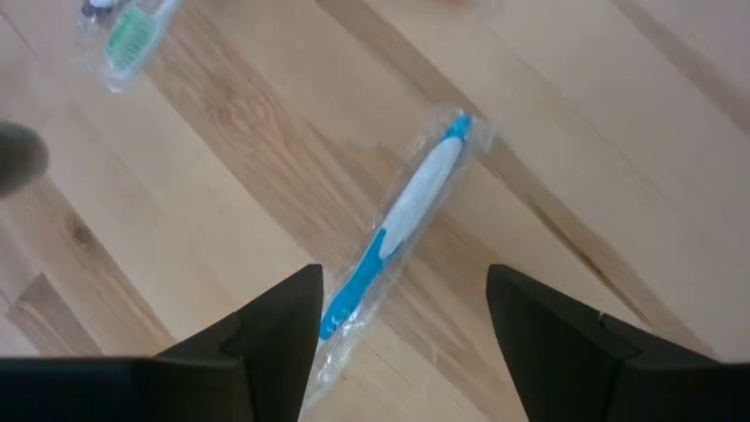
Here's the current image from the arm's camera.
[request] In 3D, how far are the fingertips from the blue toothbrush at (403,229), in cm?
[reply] 6.0 cm
